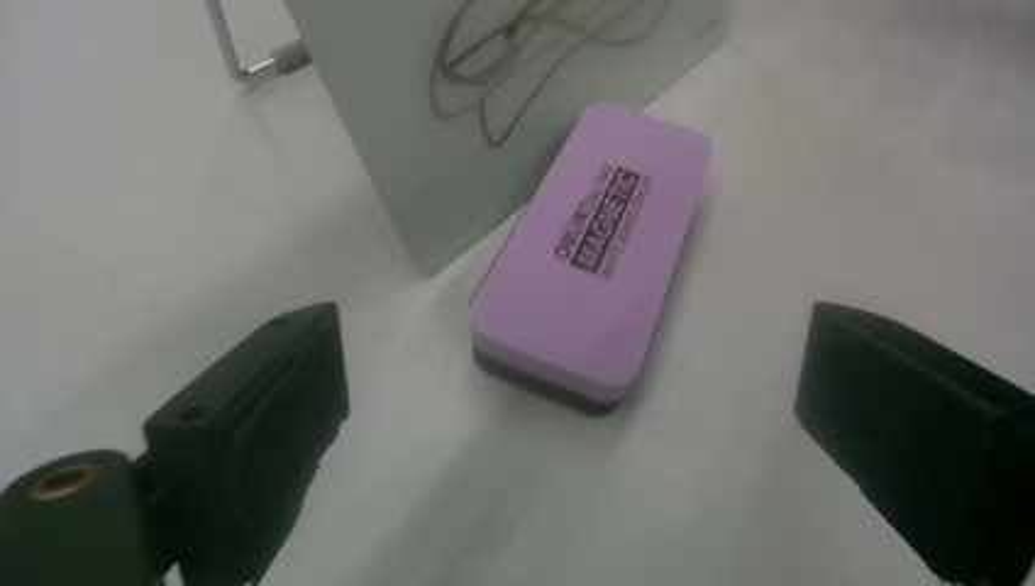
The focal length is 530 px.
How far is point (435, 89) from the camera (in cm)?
16.3
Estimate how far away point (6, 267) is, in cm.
18.1
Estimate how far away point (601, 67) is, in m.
0.21
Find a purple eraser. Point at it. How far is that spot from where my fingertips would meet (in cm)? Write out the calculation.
Where the fingertips would meet: pixel (562, 328), depth: about 11.4 cm
Purple eraser: pixel (565, 306), depth: about 15.3 cm
Ahead = object depth - fingertip depth = 15.3 - 11.4 = 3.9 cm
Right of the fingertips: about 0.4 cm
Down from the fingertips: about -0.4 cm
Total distance = sqrt(ahead^2 + right^2 + down^2) = sqrt(3.9^2 + 0.4^2 + (-0.4)^2) = 3.9 cm
